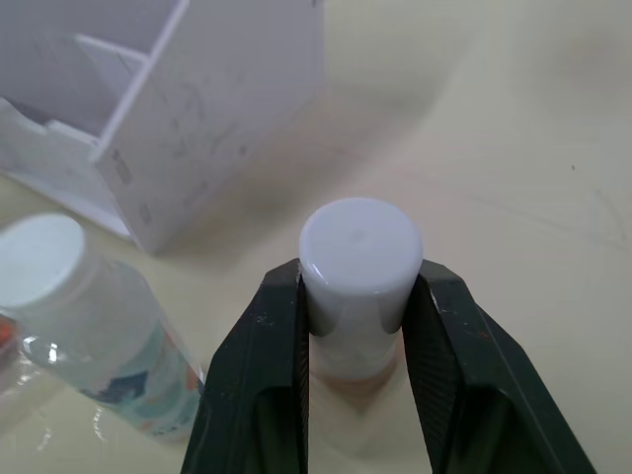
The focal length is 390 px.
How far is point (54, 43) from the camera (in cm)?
22.2
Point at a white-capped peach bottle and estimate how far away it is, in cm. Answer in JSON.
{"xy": [360, 259], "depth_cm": 7.6}
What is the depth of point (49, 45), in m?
0.22
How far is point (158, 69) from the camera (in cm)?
16.4
